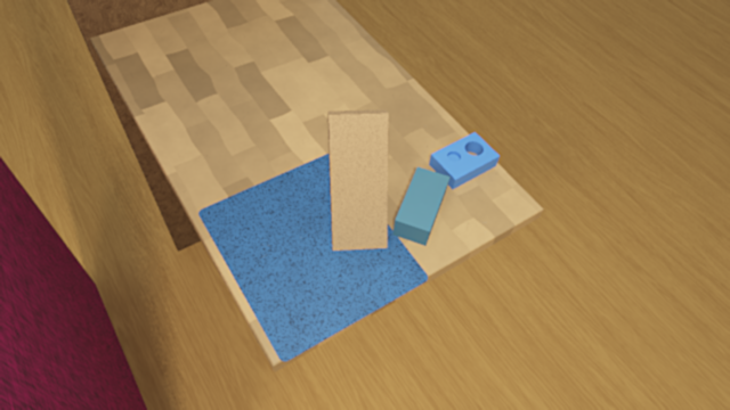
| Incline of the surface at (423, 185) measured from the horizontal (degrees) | 0 |
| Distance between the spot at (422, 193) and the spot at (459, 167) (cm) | 9.8 |
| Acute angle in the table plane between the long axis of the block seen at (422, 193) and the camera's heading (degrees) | 17 |
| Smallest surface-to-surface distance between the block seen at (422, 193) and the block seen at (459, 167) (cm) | 1.4 |
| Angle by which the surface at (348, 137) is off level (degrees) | 57 |
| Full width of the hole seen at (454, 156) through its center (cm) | 2.4 |
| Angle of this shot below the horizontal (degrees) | 54 |
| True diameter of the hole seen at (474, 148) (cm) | 3.4 |
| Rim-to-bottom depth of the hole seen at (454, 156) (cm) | 0.8 |
